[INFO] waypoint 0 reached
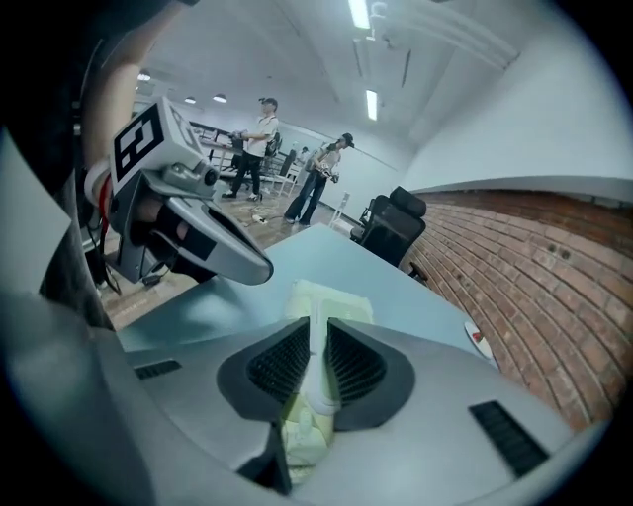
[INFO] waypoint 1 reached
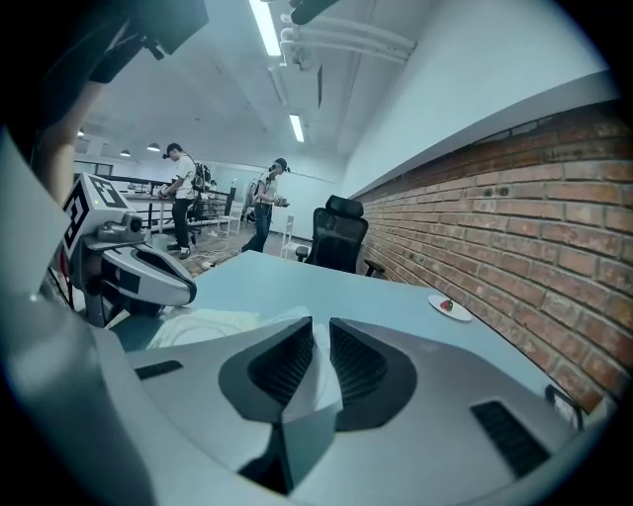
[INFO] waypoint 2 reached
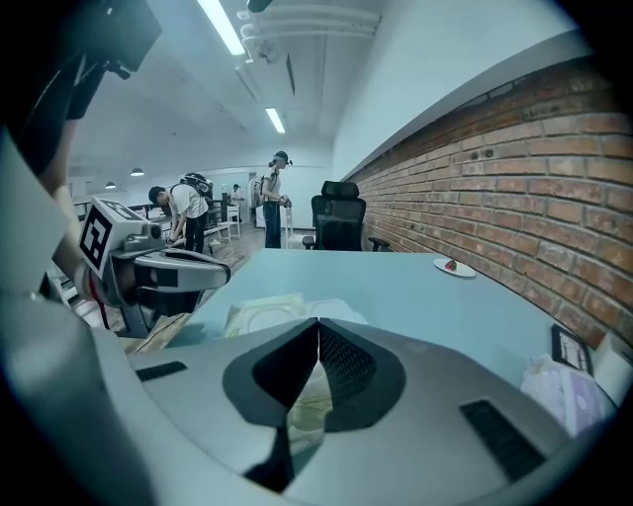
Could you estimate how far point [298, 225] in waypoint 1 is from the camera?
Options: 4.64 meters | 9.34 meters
4.64 meters
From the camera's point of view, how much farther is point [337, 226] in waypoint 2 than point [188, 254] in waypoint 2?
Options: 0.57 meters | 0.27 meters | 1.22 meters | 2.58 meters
1.22 meters
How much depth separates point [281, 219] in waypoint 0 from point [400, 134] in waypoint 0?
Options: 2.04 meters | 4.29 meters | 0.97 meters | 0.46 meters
0.97 meters
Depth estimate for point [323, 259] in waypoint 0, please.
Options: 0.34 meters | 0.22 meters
0.34 meters
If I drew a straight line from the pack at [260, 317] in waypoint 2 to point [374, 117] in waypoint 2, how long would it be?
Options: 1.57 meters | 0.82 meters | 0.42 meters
1.57 meters
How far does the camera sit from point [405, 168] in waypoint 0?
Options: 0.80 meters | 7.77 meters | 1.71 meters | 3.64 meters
3.64 meters
